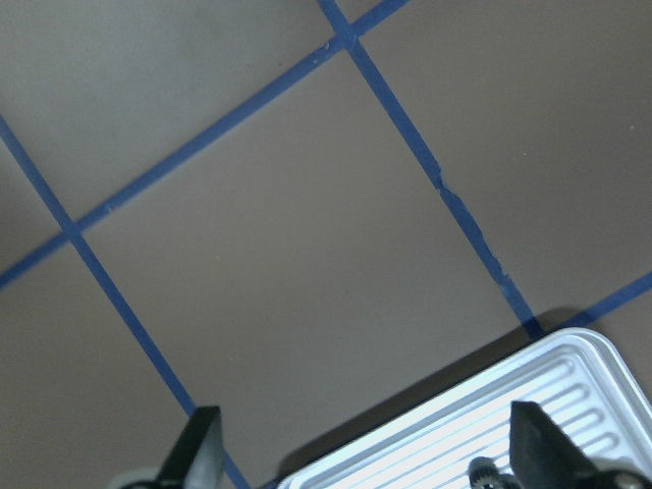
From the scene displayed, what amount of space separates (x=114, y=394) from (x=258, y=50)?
275 millimetres

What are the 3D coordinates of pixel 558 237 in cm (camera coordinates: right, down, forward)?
(14.9, -0.4, 30.7)

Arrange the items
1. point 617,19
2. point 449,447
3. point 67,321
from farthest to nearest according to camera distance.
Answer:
point 67,321
point 449,447
point 617,19

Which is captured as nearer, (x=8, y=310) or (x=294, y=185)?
(x=294, y=185)

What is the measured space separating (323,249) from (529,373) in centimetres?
16.2

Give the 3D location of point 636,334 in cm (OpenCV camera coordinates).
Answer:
(20.1, 5.9, 30.9)

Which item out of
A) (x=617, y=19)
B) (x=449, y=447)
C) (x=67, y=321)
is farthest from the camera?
(x=67, y=321)

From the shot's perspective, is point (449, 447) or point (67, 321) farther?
point (67, 321)

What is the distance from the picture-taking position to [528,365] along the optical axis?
1.044ft

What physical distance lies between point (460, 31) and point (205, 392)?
306 millimetres

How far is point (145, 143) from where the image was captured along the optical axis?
33.4cm

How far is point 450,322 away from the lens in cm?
32.3

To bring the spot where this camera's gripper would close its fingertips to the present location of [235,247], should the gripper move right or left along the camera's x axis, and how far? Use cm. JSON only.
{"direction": "left", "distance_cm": 7.7}

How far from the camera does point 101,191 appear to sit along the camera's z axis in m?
0.343

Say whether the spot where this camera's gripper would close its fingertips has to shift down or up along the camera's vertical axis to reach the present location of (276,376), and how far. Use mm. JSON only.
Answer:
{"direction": "down", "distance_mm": 38}

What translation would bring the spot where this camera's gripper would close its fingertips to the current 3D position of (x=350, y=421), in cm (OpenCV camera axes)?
(0.5, 7.0, 18.1)

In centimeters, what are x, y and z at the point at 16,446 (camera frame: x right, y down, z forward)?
(-25.2, 16.4, 38.1)

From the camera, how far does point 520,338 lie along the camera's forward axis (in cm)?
31.9

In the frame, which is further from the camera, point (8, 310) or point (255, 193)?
point (8, 310)

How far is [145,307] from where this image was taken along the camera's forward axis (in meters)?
0.350

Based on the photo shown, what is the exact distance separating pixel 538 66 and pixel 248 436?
0.323 m

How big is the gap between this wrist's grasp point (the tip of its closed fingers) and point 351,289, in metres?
0.171

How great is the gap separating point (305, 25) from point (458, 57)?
0.101 m

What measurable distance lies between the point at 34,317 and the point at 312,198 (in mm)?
236

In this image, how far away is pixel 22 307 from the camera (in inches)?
14.31

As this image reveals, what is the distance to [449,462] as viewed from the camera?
33.4 centimetres

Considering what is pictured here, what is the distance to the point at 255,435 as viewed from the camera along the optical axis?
352mm
